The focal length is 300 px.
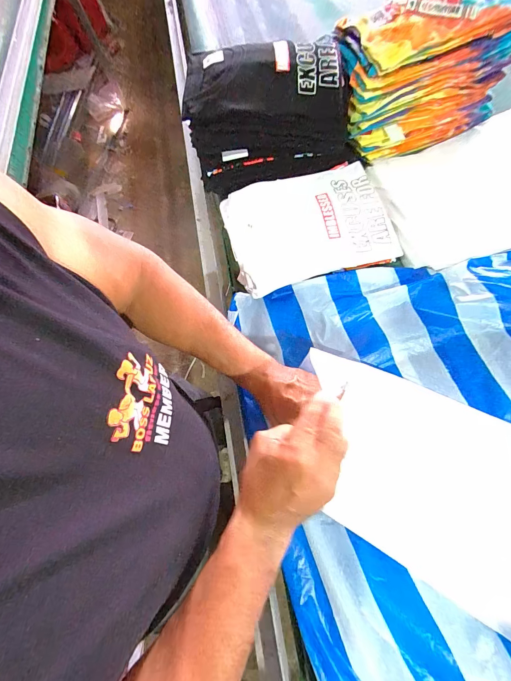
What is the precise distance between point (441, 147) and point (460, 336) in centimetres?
43.8

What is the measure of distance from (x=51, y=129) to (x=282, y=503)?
9.042ft

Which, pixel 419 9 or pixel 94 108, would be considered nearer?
pixel 419 9

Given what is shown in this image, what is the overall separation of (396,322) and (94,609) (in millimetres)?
491

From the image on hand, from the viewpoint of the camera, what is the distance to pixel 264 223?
1.777 ft

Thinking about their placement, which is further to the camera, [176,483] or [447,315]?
[447,315]

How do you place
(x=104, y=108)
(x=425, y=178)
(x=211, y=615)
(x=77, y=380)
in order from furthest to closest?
(x=104, y=108)
(x=425, y=178)
(x=211, y=615)
(x=77, y=380)

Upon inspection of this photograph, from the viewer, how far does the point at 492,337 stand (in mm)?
474

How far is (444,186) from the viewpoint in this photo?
67.2 centimetres

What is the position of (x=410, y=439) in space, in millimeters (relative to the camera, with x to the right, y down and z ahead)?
(218, 139, 434)

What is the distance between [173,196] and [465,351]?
1798mm

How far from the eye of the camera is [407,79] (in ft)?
1.712

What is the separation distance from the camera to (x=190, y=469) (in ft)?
0.974

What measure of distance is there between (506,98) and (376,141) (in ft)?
1.235

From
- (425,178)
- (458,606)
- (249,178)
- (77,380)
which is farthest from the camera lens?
(425,178)

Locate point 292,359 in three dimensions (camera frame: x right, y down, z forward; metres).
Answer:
(0.063, 0.031, 0.514)

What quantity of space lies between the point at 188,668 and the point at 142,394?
0.209 m

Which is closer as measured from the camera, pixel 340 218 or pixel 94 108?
pixel 340 218

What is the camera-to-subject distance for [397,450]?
0.430 metres

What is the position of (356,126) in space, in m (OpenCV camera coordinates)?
(0.195, -0.418, 0.568)

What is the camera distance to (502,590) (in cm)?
37.5

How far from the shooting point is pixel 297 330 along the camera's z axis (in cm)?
52.5

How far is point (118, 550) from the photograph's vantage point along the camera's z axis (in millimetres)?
196
